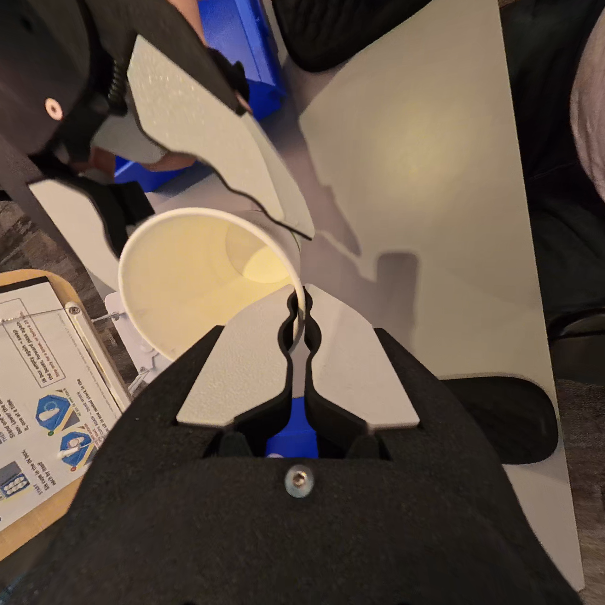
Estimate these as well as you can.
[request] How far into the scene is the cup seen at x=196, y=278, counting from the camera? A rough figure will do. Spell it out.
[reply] six inches
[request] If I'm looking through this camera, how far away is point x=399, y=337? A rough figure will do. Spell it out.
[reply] fourteen inches
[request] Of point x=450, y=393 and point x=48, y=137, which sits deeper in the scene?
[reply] point x=48, y=137
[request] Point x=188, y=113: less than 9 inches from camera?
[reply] yes
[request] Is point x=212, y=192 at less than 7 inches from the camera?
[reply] no
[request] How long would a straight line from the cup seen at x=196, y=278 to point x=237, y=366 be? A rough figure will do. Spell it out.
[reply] four inches
